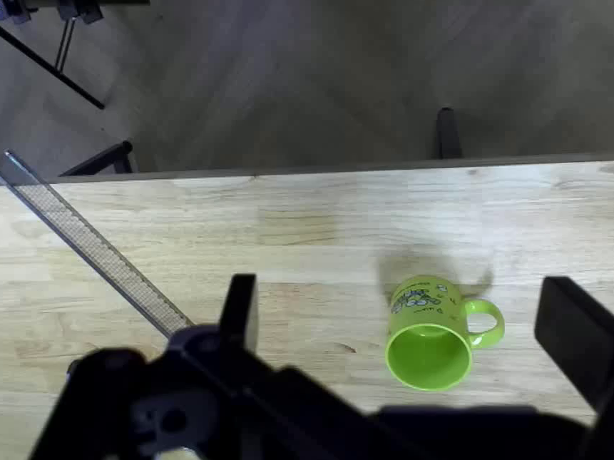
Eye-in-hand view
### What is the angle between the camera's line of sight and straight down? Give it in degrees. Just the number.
28

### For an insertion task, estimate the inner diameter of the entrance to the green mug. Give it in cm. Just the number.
8.1

